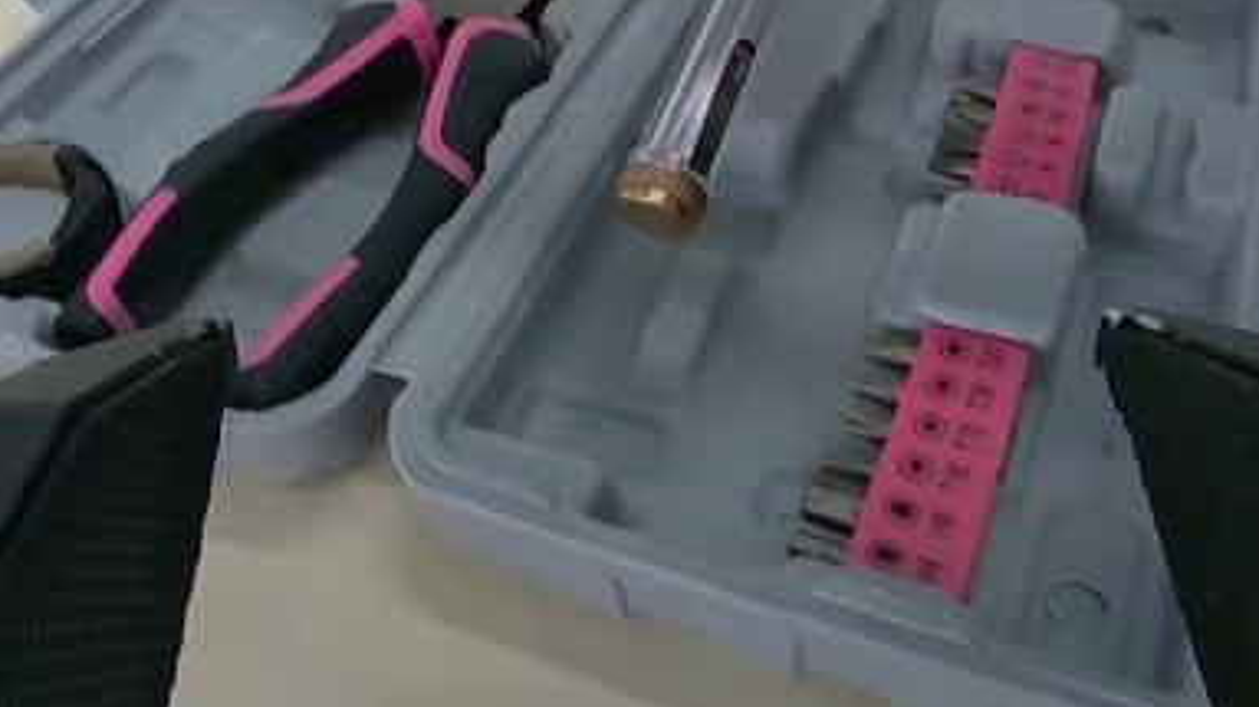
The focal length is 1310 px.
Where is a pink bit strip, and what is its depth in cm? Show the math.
Position in the image: (971, 415)
Endpoints: (887, 441), (1003, 475)
Size in pixels = √((1003 − 887)² + (475 − 441)²) = 121 px
Physical size ≈ 1.6 cm
Distance from the camera = focal length × physical size / size in pixels = 1310 × 1.6 / 121 = 17.3 cm
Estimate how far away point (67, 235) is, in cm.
23.0
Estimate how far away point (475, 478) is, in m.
0.182
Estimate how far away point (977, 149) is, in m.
0.224
